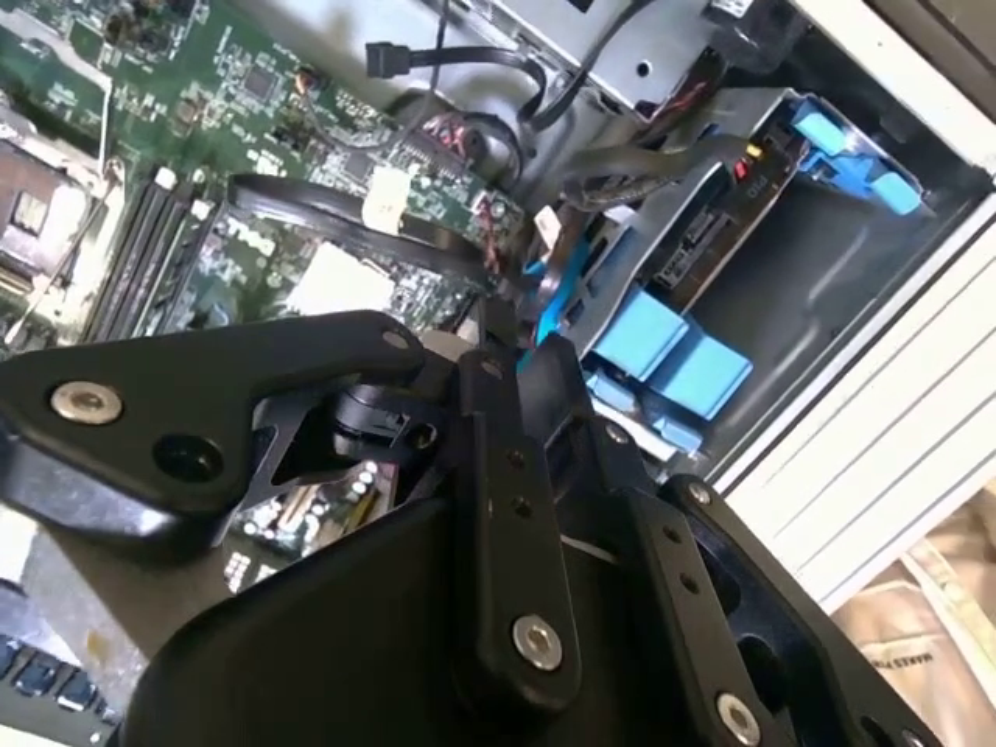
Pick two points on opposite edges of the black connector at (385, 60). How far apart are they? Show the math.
Real span ≈ 1.9 cm
Opposite edges: (368, 60), (411, 60)
Span in the image = 411 − 368 = 43 px
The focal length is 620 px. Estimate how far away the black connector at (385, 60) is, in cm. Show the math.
Distance from the camera = focal length × real span ÷ span in the image = 620 × 1.9 ÷ 43 = 27.4 cm
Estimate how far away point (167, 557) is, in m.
0.065
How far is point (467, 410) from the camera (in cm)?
10.2
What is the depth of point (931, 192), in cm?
19.3
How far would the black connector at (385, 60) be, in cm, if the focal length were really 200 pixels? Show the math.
Distance from the camera = focal length × real span ÷ span in the image = 200 × 1.9 ÷ 43 = 8.8 cm
